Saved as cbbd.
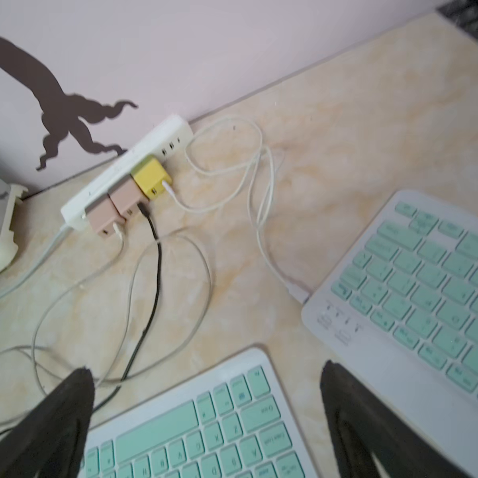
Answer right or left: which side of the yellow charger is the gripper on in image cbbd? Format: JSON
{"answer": "right"}
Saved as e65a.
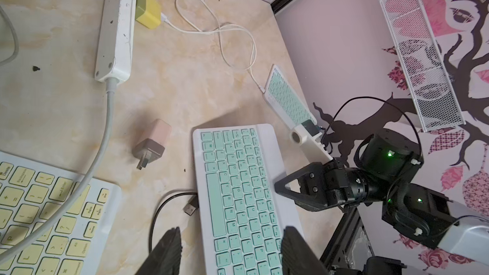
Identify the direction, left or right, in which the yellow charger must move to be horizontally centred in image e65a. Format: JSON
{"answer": "right"}
